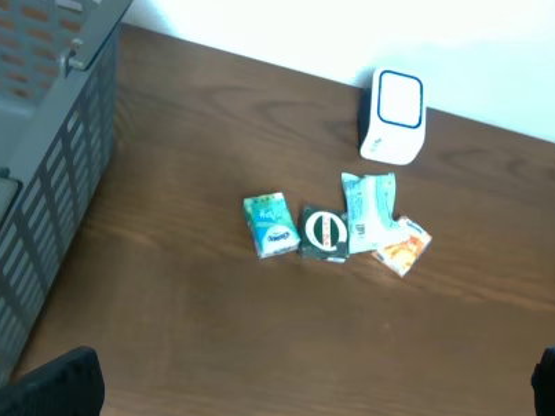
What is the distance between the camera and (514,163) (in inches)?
29.76

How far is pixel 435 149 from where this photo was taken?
725 millimetres

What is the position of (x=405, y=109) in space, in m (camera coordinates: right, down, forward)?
(0.189, -0.145, 0.648)

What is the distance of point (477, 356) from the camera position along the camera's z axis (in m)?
0.559

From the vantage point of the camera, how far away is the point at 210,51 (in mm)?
711

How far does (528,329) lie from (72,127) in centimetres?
60.8

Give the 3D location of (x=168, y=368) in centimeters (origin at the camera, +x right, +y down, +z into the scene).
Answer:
(-11.3, 16.9, 47.7)

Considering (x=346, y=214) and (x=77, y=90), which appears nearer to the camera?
(x=77, y=90)

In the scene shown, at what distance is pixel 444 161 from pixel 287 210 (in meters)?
0.309

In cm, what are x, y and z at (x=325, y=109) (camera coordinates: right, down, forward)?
(7.8, -15.6, 70.8)

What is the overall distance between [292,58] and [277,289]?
382 mm

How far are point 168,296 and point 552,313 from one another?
53.8 cm

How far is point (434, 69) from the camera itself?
0.705m

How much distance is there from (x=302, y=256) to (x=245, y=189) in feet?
0.388

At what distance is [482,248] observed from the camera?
64.7 centimetres

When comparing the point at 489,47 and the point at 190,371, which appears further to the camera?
the point at 489,47

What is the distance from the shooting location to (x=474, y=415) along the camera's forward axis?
0.521 meters

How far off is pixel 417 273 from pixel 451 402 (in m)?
0.168

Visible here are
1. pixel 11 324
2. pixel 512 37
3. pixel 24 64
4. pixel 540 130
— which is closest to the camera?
pixel 11 324

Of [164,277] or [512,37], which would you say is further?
[512,37]

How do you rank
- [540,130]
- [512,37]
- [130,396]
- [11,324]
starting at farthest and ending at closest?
[540,130], [512,37], [130,396], [11,324]

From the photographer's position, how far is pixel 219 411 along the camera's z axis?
467 millimetres

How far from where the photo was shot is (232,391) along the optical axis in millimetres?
479
